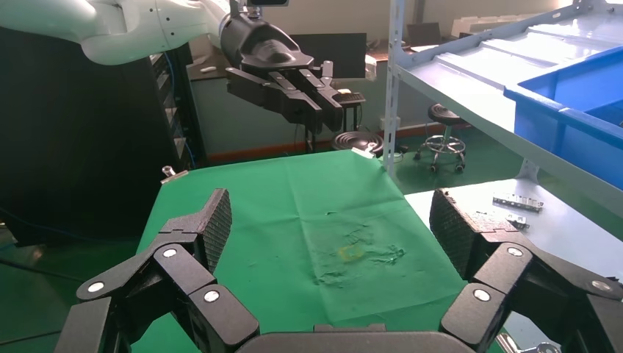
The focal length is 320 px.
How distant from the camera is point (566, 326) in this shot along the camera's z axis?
0.091 meters

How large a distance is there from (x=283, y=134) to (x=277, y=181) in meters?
1.685

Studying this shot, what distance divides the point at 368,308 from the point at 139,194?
1.616 metres

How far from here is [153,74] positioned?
1.441 metres

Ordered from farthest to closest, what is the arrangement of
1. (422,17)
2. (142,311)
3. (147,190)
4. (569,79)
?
(422,17)
(147,190)
(569,79)
(142,311)

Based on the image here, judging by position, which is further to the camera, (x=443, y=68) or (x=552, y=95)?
(x=443, y=68)

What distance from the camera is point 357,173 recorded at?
83.3 cm

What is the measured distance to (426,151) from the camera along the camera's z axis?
238.0 cm

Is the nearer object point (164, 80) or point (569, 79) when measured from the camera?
point (569, 79)

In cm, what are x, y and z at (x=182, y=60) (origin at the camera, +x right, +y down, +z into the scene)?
(-71.0, -64.7, 172.6)

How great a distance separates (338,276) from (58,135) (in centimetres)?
161.4

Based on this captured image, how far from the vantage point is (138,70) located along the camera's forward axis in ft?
4.634

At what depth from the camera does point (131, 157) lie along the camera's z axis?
1.620 m

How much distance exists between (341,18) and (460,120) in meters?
1.043

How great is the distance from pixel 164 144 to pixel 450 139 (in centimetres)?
192.5

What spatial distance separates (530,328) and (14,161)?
208.8 cm

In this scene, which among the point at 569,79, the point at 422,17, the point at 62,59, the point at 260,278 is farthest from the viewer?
the point at 422,17

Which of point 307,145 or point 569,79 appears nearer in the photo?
point 569,79

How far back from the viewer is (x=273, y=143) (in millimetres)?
2481

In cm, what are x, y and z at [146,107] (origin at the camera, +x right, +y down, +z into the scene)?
(-78.6, -34.4, 149.9)

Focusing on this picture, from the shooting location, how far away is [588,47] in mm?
536

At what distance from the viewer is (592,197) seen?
1.031ft

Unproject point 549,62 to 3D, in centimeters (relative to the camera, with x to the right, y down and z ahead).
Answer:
(38.3, -19.0, 51.5)
